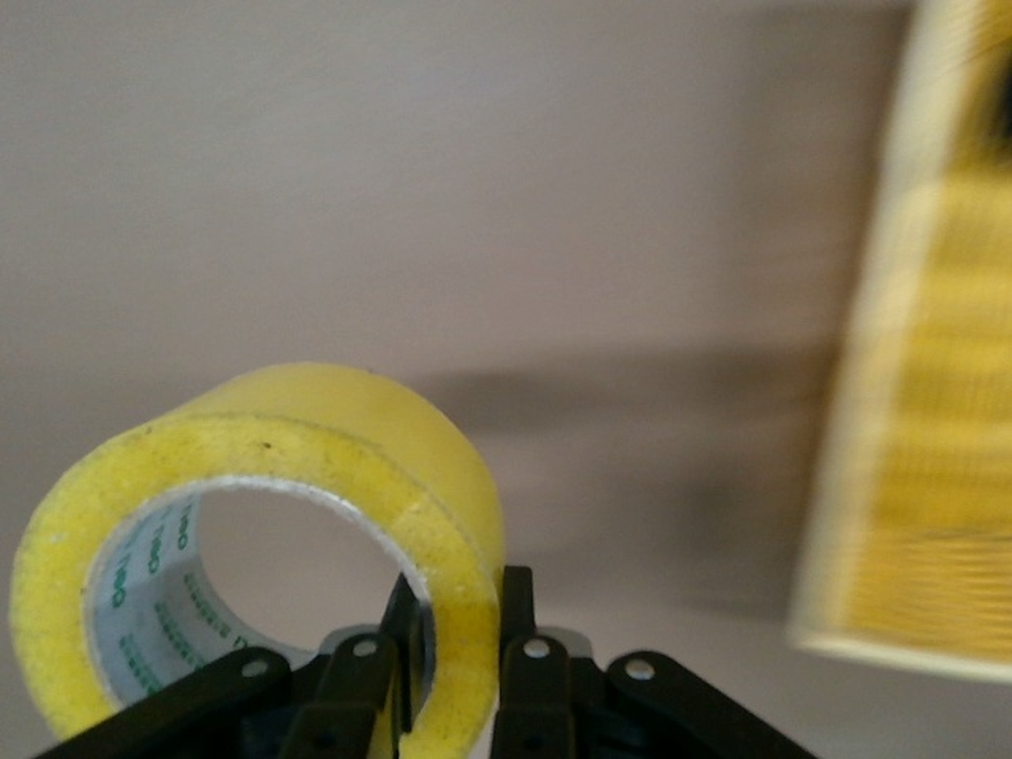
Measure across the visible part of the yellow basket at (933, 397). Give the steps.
Real size ≈ 24.4 cm
Edge pixels: (901, 76), (901, 668)
Apparent size = 668 - 76 = 592 px
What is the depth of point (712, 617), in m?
0.318
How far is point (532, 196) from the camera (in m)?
0.274
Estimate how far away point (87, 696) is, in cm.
13.2
